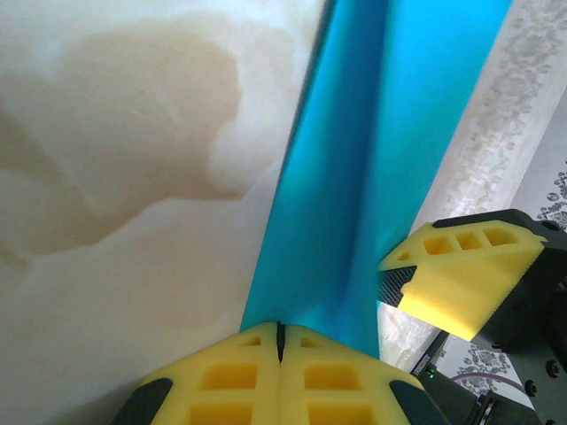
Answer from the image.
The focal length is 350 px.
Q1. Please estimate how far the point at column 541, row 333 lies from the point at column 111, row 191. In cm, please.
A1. Taking depth into account, the point at column 541, row 333 and the point at column 111, row 191 are 17.4 centimeters apart.

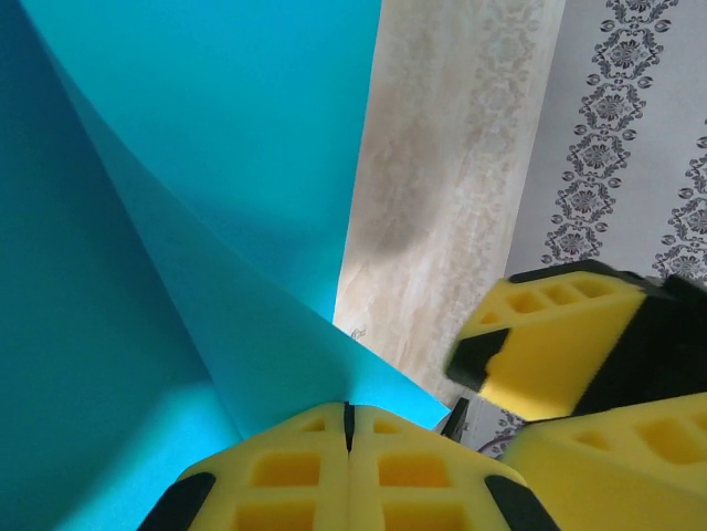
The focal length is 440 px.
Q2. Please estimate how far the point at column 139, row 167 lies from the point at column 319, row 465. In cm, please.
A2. Taking depth into account, the point at column 139, row 167 and the point at column 319, row 465 are 5.6 centimeters apart.

